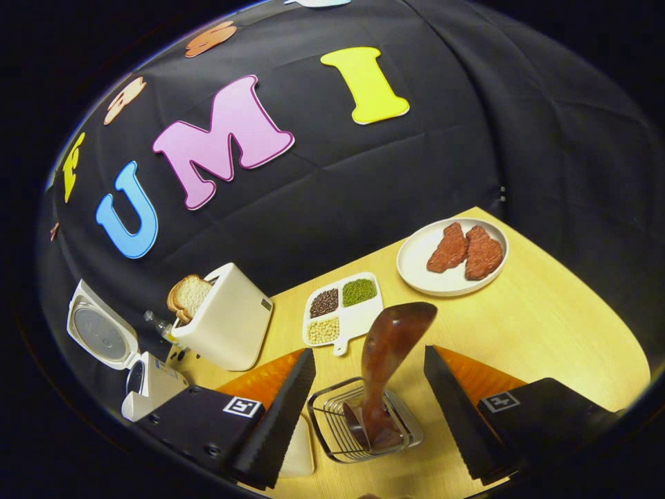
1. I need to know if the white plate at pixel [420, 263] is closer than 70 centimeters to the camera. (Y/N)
Y
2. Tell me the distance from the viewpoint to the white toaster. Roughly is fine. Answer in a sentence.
The white toaster lies at roughly 37 centimeters from the camera.
